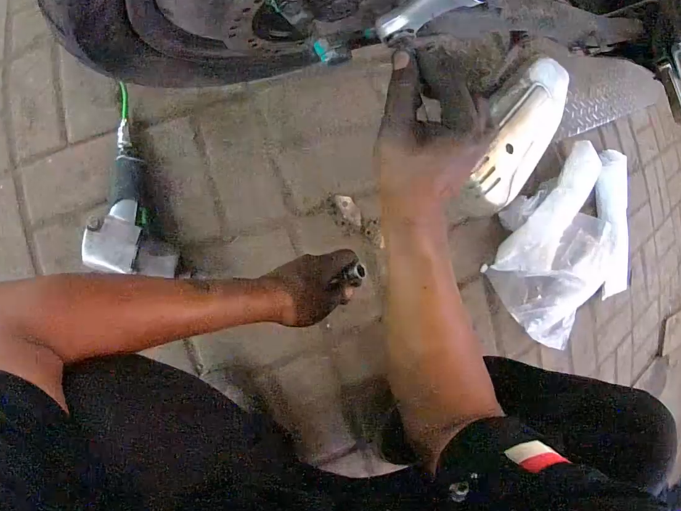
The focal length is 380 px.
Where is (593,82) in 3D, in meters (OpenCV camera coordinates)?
(0.727, -0.448, 0.808)

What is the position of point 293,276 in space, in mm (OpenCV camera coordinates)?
(-47, 22, 382)

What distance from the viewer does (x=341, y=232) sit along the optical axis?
609 millimetres

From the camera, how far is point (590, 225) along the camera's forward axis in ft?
2.026

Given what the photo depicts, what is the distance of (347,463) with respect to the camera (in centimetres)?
62.7

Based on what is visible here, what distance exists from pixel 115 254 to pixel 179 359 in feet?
0.626

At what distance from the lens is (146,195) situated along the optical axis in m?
0.504

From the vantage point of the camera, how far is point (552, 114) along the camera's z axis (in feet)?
2.261

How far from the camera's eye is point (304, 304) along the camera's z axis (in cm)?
38.9

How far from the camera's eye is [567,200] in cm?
66.2

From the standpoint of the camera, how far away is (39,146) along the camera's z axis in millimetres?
450

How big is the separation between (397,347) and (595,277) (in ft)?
1.840

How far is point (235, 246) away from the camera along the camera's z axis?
0.553 m

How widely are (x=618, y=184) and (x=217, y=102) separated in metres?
0.925

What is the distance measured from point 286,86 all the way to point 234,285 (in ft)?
1.284

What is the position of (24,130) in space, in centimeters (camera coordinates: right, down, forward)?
(-52.2, -19.2, 44.0)
